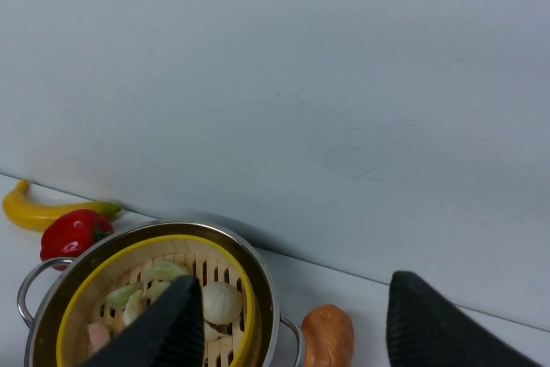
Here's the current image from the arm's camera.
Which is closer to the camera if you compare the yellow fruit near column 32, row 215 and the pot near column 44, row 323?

The pot.

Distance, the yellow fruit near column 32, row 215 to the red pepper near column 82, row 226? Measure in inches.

Around 4.4 in.

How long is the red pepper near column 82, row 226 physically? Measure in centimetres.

Around 9.2 cm.

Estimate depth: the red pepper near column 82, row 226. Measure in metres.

Around 0.633 m.

